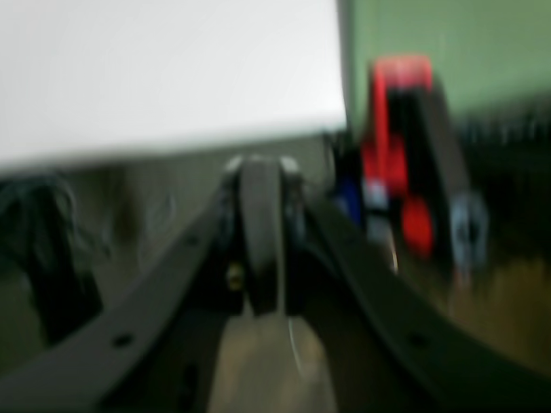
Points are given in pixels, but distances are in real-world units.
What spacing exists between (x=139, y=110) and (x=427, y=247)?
0.147 metres

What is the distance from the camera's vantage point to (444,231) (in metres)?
0.166

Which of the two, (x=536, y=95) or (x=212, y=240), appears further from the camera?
(x=536, y=95)

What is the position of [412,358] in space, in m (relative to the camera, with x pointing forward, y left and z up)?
(0.054, -0.020, -0.022)

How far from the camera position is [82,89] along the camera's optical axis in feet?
0.528

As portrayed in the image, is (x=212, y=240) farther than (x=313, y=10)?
No

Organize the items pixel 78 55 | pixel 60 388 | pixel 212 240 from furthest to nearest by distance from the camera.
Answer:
pixel 78 55, pixel 212 240, pixel 60 388

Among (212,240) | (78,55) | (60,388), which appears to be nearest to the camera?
(60,388)

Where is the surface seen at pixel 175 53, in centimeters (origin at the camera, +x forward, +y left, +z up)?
(16.7, 4.5, 6.8)

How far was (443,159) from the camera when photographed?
0.163 m

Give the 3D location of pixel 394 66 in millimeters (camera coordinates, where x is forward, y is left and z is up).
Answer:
(189, -60, 71)

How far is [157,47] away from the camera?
0.542ft

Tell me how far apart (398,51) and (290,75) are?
0.058 meters

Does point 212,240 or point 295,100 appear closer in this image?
point 212,240

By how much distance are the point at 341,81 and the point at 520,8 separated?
0.111 m

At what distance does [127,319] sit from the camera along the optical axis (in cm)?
6.3

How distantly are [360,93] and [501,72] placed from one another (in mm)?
86

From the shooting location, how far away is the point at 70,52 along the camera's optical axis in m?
0.158

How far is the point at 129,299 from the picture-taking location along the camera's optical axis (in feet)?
0.222

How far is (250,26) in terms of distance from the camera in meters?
0.173

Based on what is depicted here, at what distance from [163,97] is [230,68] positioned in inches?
1.33

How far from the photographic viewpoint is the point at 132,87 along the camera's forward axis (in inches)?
6.52
